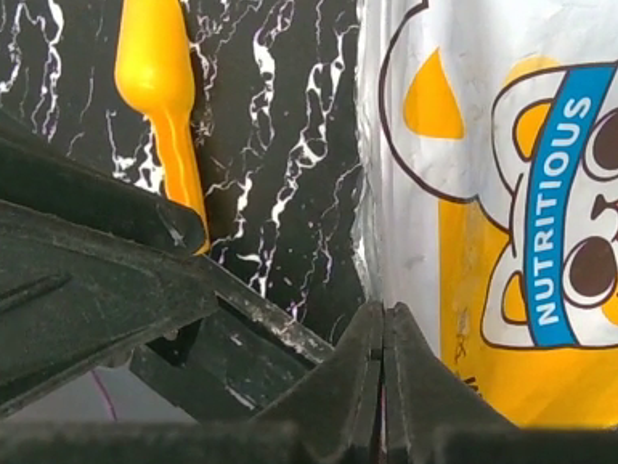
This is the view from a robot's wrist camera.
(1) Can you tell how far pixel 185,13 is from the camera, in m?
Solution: 0.510
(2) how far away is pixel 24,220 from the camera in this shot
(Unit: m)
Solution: 0.147
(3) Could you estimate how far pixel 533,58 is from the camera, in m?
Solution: 0.172
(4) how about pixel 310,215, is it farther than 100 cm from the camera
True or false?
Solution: false
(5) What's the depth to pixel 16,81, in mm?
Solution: 627
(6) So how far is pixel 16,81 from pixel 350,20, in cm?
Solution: 35.6
